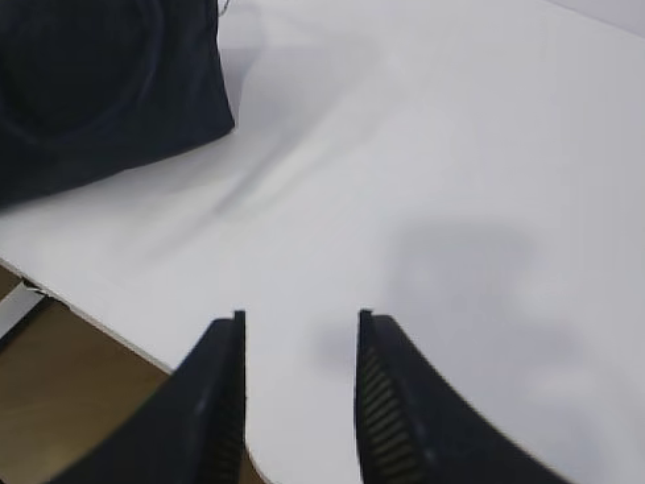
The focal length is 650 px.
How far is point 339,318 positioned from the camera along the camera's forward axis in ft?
1.56

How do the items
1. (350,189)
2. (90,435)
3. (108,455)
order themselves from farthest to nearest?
(90,435) > (350,189) > (108,455)

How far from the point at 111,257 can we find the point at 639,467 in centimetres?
39.5

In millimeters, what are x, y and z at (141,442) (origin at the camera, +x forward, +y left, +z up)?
(78, 22, -24)

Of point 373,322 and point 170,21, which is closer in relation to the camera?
point 373,322

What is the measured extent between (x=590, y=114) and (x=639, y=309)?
209mm

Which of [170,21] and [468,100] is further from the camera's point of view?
[468,100]

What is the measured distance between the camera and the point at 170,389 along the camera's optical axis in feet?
0.30

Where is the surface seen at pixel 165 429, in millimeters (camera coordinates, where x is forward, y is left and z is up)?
(81, 20, -23)

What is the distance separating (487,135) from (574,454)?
0.937ft

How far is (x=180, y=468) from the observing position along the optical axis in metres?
0.07

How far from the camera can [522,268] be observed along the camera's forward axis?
1.680 feet

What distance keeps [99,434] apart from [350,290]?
0.85 m

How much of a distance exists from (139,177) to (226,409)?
47.4 cm

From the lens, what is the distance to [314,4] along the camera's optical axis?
0.69 m

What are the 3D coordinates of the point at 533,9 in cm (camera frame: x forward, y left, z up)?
(70.4, -22.8, 25.1)

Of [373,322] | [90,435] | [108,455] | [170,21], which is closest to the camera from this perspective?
[108,455]

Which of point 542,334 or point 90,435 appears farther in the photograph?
point 90,435

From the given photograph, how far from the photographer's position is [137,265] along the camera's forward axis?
49.2 centimetres

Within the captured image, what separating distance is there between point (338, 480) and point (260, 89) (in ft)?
1.19

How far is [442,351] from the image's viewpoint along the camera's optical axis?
46.7 cm

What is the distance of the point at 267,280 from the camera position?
0.49 metres

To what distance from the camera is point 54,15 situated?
0.40 meters
